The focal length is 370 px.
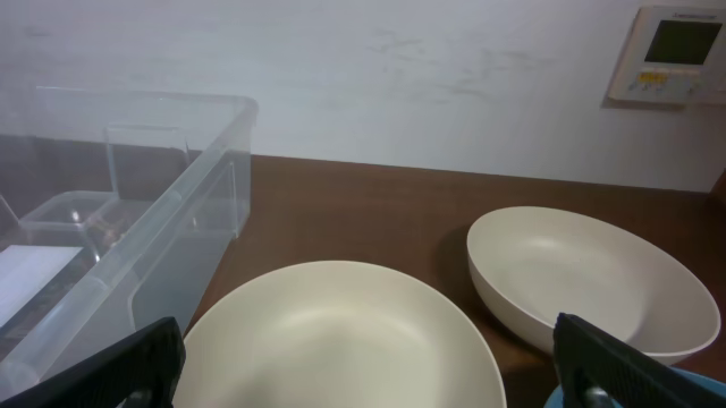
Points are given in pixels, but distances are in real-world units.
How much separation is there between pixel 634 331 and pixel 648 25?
0.426 m

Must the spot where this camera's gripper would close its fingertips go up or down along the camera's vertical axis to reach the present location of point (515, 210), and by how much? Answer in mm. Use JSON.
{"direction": "up", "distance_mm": 26}

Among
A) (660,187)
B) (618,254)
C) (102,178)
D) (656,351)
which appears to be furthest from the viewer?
(660,187)

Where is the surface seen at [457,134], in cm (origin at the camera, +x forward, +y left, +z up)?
(59.9, -16.0, 11.2)

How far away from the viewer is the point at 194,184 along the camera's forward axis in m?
0.255

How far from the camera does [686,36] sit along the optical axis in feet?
1.654

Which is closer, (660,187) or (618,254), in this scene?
(618,254)

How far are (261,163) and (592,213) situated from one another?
0.509m

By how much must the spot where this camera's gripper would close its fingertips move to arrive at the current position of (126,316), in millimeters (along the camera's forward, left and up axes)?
(119, 136, -32)

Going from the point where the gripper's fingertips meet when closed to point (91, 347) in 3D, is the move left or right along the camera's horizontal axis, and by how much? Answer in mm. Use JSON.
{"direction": "left", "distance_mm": 136}

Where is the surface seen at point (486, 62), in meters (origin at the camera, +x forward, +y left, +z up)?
(0.546, -0.188, 0.209)

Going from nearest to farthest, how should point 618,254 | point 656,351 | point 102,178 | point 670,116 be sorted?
1. point 656,351
2. point 618,254
3. point 102,178
4. point 670,116

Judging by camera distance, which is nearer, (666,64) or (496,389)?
(496,389)

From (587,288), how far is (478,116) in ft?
1.019

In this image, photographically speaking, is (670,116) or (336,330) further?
(670,116)

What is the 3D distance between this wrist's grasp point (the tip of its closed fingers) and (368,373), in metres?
0.207

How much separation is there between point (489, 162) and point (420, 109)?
0.150 meters

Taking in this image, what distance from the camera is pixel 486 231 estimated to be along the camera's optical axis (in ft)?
1.288

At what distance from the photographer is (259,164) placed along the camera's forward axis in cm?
60.1

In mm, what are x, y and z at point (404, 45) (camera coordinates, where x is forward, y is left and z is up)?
(543, -66, 232)

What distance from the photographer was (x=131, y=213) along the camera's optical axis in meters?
0.447

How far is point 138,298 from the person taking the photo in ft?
0.734

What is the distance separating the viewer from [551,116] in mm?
576

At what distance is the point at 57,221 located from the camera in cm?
41.8

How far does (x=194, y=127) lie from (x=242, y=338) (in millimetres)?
276

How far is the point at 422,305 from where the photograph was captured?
0.297 meters

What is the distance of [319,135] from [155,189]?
260 mm
